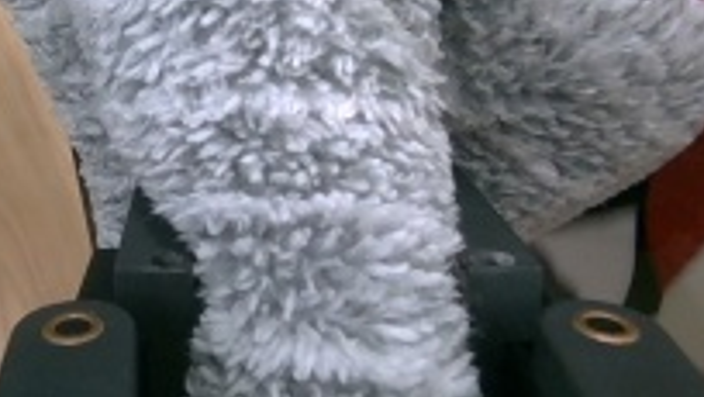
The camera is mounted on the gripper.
Find the distance between point (357, 81) and the cloth at (312, 153). Answer: Approximately 0.9 centimeters
How far into the scene is point (305, 119), counting from the camera? Answer: Approximately 7.5 centimeters
Say which is nearer to the lens: point (46, 253) or point (612, 329). Answer: Point (612, 329)
I need the actual distance from point (160, 94) to point (612, 329), not the on-screen one. Answer: Approximately 5.1 centimeters
